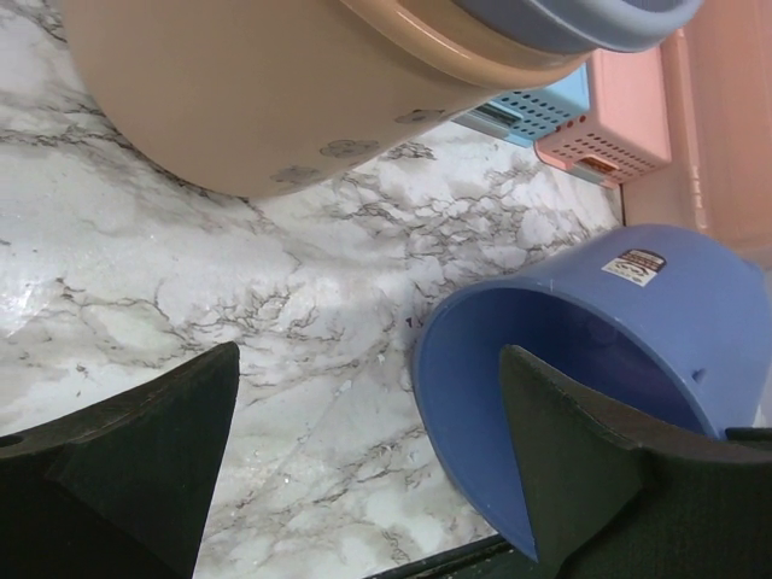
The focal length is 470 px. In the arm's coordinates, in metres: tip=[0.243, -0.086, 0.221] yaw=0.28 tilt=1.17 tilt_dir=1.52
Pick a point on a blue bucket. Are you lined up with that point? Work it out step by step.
Blue bucket: at (649, 314)
Where the gripper would land if lowered straight down: (188, 369)
Offset right in the picture ~ 0.198 m
Offset up in the picture ~ 0.029 m
Picture right, in the arm's axes = (cos(yaw), sin(yaw)) = (cos(0.28), sin(0.28)) = (0.961, 0.276)
Picture up, in the arm's axes = (-sin(yaw), cos(yaw)) = (-0.276, 0.961)
Move = offset right * picture right + offset up * picture up = 0.198 * (0.961, 0.276) + 0.029 * (-0.276, 0.961) = (0.182, 0.083) m
Target = tip + move = (0.243, -0.086) + (0.182, 0.083) = (0.425, -0.003) m
Length of the move = sqrt(0.182**2 + 0.083**2) = 0.200 m
Lined up (within 0.02 m)? 0.200 >= 0.02, so no
